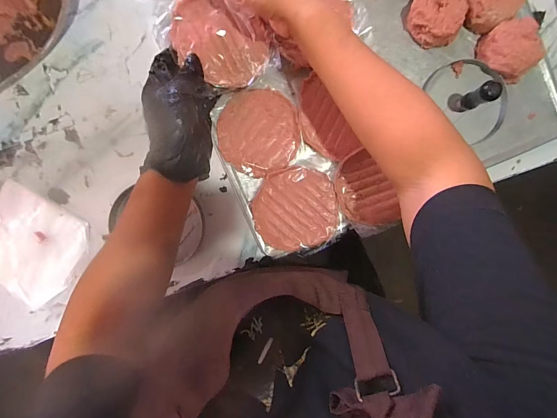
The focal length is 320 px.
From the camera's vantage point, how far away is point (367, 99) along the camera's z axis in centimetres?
29.5

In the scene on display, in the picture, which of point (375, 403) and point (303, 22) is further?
point (303, 22)

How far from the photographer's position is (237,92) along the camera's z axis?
418 millimetres

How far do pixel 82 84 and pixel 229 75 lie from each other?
19.9 centimetres

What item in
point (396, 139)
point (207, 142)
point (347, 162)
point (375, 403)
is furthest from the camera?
point (347, 162)

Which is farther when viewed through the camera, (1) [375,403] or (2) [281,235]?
(2) [281,235]

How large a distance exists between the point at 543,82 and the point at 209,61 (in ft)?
1.42

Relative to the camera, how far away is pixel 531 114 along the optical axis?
0.41 meters

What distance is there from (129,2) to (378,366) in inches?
19.54

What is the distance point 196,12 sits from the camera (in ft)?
1.25

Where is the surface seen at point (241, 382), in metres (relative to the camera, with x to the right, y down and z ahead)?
(-0.030, 0.141, 0.265)

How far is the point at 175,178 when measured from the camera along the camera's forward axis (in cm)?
34.1

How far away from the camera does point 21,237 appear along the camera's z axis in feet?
1.45

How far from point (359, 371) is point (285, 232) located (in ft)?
0.71

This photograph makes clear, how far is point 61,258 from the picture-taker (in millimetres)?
445

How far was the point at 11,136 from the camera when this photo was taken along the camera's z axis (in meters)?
0.44

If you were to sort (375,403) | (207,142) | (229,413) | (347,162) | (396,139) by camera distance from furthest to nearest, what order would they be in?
1. (347,162)
2. (207,142)
3. (396,139)
4. (229,413)
5. (375,403)

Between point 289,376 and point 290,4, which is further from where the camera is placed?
point 290,4

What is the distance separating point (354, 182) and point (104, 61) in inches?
14.18

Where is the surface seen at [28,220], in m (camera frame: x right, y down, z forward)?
(-0.323, 0.015, 0.439)

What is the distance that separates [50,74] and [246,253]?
1.115ft

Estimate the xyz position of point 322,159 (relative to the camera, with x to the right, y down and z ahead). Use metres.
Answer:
(0.059, -0.064, 0.416)

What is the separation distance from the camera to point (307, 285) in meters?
0.29
